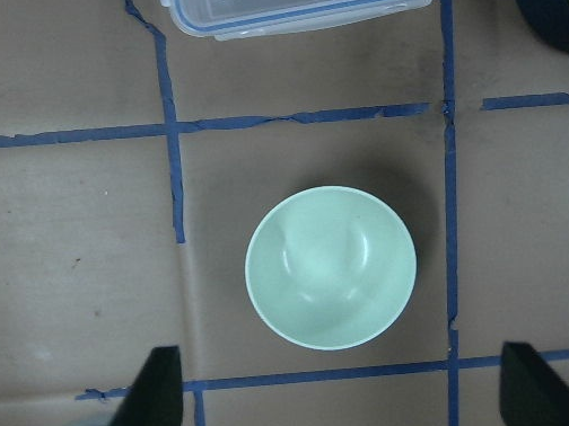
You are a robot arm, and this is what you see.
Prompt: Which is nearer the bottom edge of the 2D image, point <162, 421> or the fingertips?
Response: point <162, 421>

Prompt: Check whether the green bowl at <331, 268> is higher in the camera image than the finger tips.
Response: yep

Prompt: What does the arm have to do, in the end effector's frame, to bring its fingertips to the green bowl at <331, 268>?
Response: right 1.5cm; down 5.9cm; forward 29.8cm

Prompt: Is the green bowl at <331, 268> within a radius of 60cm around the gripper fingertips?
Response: yep

